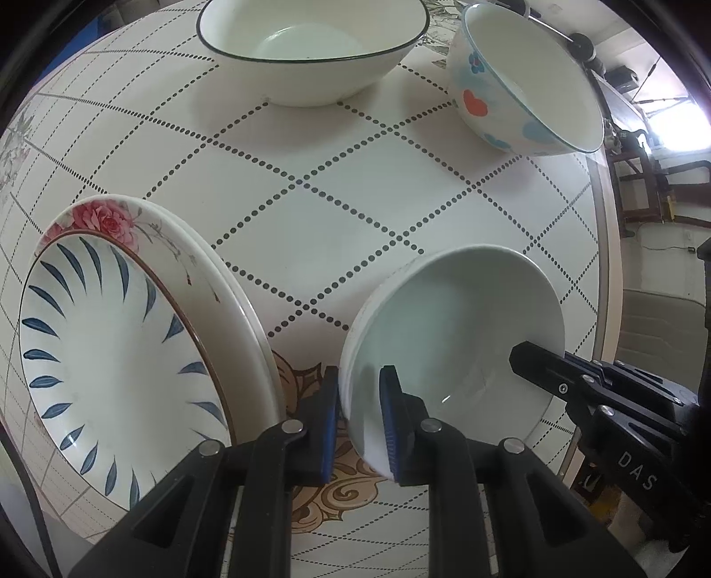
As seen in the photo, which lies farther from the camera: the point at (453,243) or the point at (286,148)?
The point at (453,243)

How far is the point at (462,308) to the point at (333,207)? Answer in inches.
About 3.5 in

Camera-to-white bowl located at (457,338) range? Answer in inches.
About 5.8 in

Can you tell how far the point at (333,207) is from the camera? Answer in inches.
About 5.4 in

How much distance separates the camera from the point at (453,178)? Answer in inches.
About 5.7 in

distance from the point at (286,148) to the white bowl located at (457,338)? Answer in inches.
About 5.6 in

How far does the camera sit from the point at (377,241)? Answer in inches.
About 5.6 in

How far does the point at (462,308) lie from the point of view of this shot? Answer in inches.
About 5.5 in

